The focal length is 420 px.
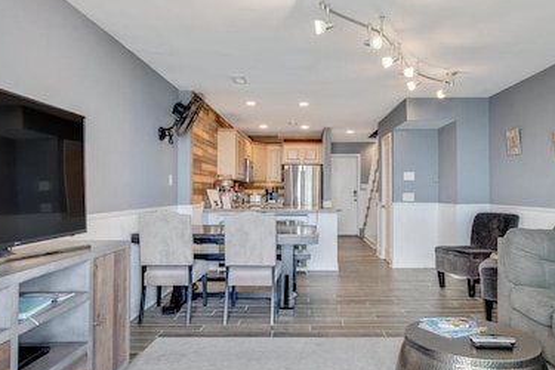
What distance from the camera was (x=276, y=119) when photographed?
24.0ft

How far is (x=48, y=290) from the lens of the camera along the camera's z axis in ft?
7.06

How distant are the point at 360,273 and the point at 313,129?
359cm

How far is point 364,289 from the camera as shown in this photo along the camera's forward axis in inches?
188

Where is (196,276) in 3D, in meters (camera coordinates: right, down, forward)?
(-0.70, 0.81, 3.76)

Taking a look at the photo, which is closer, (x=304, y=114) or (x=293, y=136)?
(x=304, y=114)

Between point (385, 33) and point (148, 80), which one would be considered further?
point (148, 80)

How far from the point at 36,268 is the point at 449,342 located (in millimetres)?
1752

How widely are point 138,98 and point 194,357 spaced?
2460 millimetres

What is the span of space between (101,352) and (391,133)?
5.32 m

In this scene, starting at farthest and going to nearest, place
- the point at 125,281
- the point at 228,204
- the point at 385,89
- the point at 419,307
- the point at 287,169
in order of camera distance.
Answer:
the point at 287,169, the point at 228,204, the point at 385,89, the point at 419,307, the point at 125,281

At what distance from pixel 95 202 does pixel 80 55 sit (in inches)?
41.2

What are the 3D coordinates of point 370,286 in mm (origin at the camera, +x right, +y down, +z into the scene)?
(1125, 1214, 4917)

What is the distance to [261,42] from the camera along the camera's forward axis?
11.9ft

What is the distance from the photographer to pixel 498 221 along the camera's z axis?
4.77 metres

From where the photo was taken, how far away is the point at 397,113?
6.13 m

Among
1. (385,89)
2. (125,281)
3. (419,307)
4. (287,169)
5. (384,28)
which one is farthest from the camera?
(287,169)

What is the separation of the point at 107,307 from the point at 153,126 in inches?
100

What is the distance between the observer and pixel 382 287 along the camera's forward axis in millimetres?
4840

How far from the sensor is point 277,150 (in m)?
9.54

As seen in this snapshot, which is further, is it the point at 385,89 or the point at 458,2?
the point at 385,89

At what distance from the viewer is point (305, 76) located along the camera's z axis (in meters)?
4.64

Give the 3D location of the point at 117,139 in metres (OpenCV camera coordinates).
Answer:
(-1.31, -0.37, 3.67)
